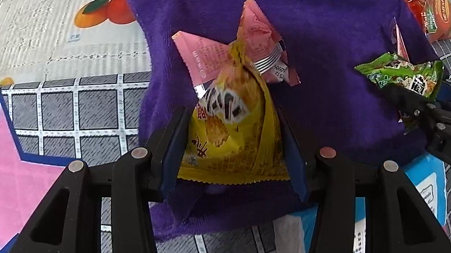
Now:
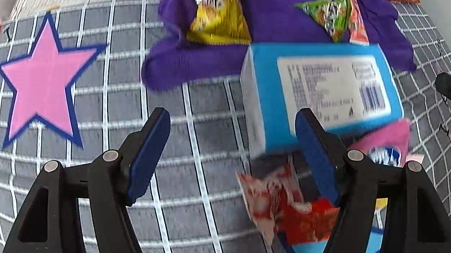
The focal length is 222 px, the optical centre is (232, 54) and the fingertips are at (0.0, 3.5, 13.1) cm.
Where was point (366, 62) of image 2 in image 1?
[429, 184]
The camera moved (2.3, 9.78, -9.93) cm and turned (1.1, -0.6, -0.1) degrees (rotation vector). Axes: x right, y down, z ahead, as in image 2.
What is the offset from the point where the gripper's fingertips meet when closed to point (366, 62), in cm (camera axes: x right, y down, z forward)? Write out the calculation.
Match in image 1: (429, 184)
Lens distortion: too large to triangulate
Estimated depth ≈ 19.4 cm
Right of the camera ≈ 13.5 cm
Down from the camera ≈ 0.8 cm
From the fingertips = (right, down, depth) - fingertips = (13.5, 0.8, 19.4) - (0.0, 3.5, 13.1) = (13.5, -2.7, 6.3) cm
Between the fingers? no
